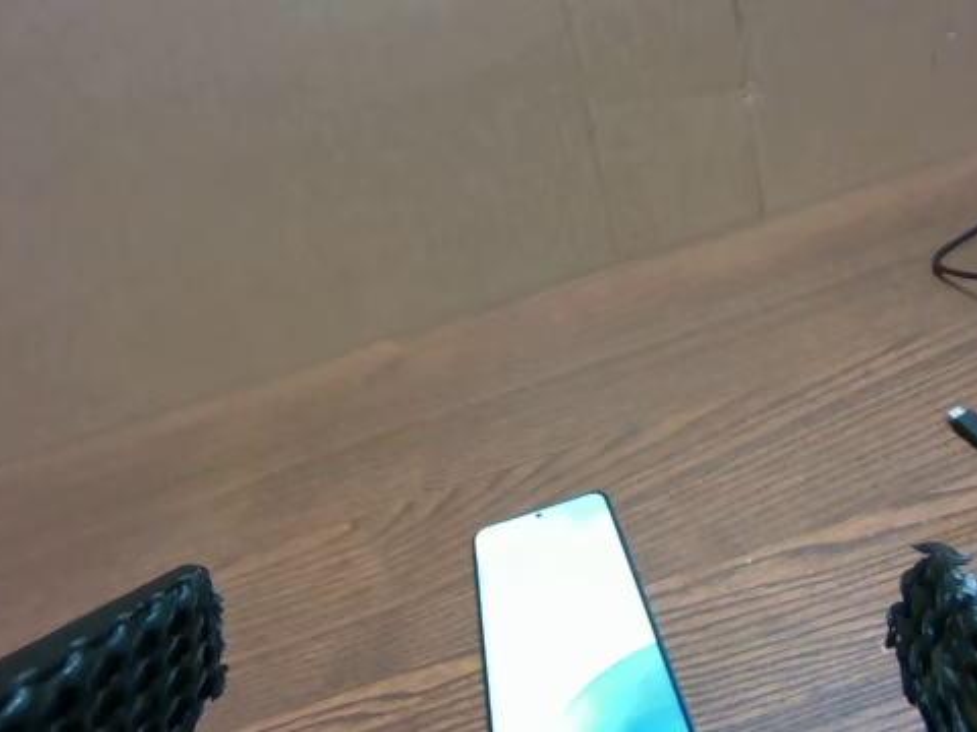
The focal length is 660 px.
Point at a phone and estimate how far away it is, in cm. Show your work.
Location: (572, 651)
Endpoints: (484, 663), (648, 609)
Size in pixels = sqrt((648 - 484)^2 + (663 - 609)^2) = 173 px
Real size ≈ 7.5 cm
Depth = focal length * real size / size in pixels = 660 * 7.5 / 173 = 28.6 cm
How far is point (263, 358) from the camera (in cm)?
61.2
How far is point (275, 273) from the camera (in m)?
0.578
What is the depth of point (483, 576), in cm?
33.0
